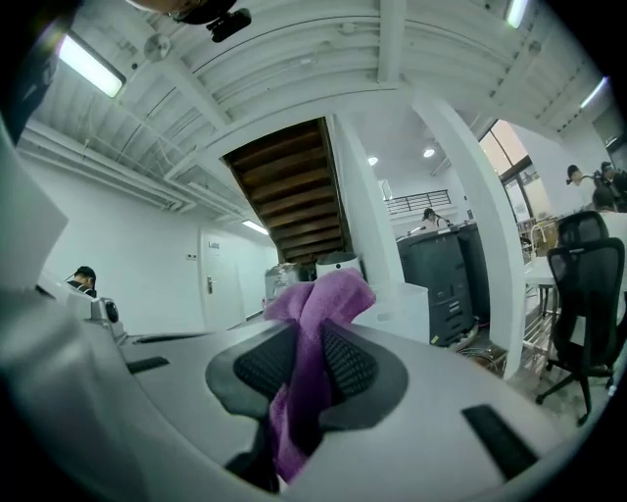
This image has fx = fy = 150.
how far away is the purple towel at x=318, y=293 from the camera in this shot about 0.4 feet
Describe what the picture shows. A fisheye view from a gripper holding a piece of cloth in a white-walled workspace, with the underside of a staircase, a chair and several people in the background.
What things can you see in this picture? I can see a cloth held between gripper fingers, a staircase, a door, an office chair, white pillars, ceiling lights, a large dark machine or cabinet and several people.
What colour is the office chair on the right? The office chair on the right is black.
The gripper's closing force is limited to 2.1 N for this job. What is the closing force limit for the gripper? 2.1 N
